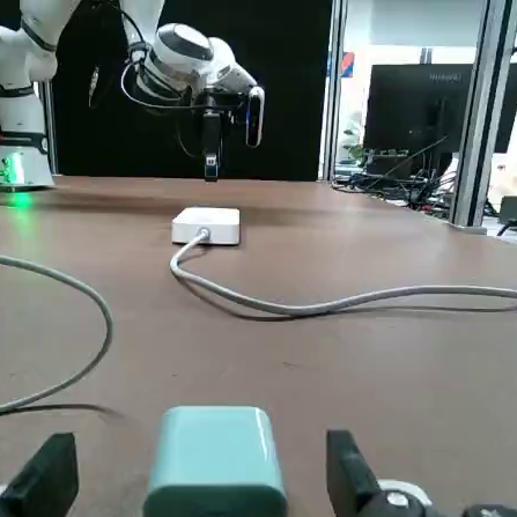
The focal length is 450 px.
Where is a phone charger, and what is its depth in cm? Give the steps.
Location: (208, 463)
Edges: (149, 480), (282, 480)
Size in pixels = 282 - 149 = 133 px
True size ≈ 4.0 cm
Depth = focal length * true size / size in pixels = 450 * 4.0 / 133 = 13.5 cm
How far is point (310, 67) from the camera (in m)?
1.77
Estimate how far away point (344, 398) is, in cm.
22.5
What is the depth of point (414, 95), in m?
1.68
